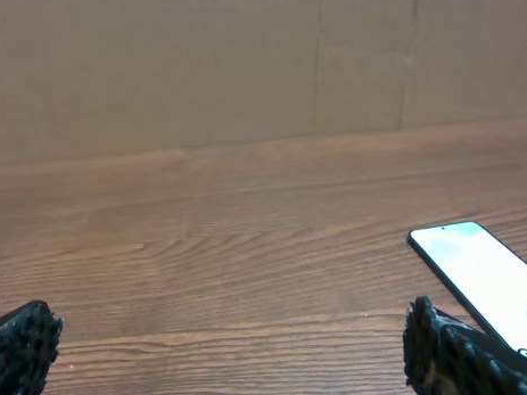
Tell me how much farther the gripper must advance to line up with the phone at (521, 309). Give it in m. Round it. 0.14
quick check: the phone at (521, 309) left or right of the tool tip right
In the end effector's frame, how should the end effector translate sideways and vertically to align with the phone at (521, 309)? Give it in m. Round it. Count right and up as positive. [0.22, -0.13]
